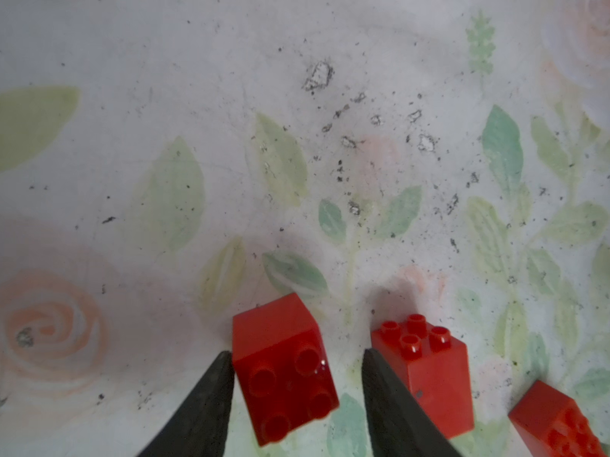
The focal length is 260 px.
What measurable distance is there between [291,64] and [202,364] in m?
0.14

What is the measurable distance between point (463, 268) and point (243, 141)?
0.14 m

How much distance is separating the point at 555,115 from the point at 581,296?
0.12m

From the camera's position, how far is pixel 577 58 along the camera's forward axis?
0.17 m

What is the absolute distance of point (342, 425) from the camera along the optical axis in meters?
0.14

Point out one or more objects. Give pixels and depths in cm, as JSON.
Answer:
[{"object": "upright red brick", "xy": [422, 376], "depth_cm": 11.5}]

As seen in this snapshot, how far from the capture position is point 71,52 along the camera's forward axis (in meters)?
0.10

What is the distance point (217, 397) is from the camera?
0.248ft

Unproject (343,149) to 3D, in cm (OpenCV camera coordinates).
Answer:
(2.0, -3.9, 13.3)

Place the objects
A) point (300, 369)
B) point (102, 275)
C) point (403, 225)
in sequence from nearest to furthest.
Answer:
point (300, 369) → point (102, 275) → point (403, 225)

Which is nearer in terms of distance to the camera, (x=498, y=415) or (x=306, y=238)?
(x=306, y=238)

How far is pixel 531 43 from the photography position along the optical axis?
6.37 inches

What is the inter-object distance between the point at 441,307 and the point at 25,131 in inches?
8.40

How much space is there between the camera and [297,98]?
0.413 feet

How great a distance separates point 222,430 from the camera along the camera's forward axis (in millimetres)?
83

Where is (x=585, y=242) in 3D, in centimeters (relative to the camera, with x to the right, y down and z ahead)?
(19.3, 0.9, 18.0)

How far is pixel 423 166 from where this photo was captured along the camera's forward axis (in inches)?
5.73

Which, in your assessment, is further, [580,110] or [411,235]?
[580,110]
